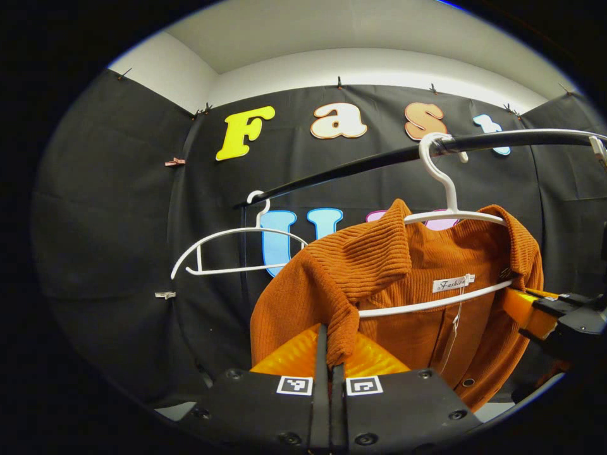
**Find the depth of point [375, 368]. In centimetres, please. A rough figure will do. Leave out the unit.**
7

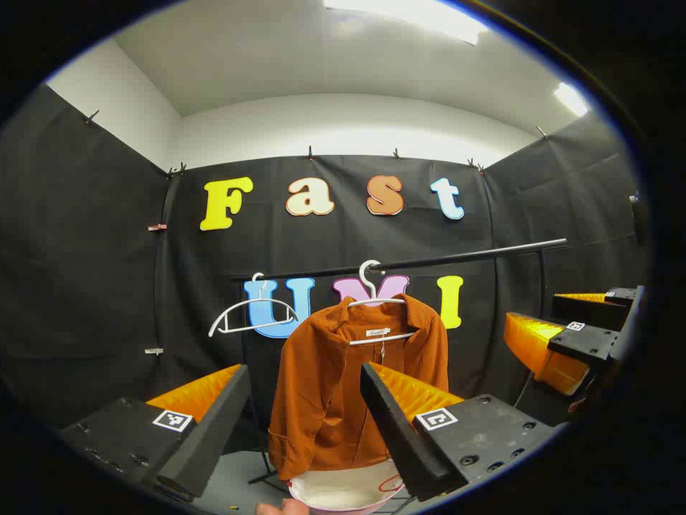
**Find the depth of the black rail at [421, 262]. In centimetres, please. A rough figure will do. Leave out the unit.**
45

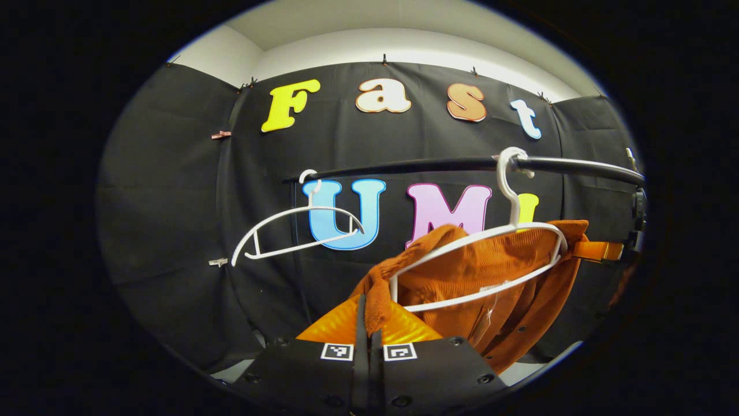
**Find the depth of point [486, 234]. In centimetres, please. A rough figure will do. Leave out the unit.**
15

